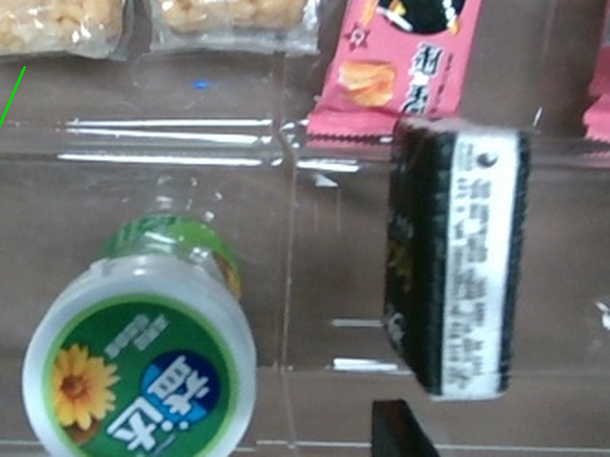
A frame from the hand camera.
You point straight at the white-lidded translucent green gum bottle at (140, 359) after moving 0.8 cm to the left and 0.6 cm up.
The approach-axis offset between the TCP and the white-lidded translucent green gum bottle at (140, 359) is 1.2 cm.
